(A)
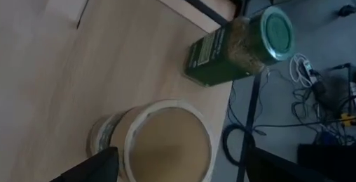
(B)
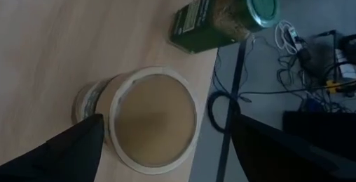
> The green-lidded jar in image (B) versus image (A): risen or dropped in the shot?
risen
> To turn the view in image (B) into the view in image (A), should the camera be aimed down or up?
up
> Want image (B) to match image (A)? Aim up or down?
up
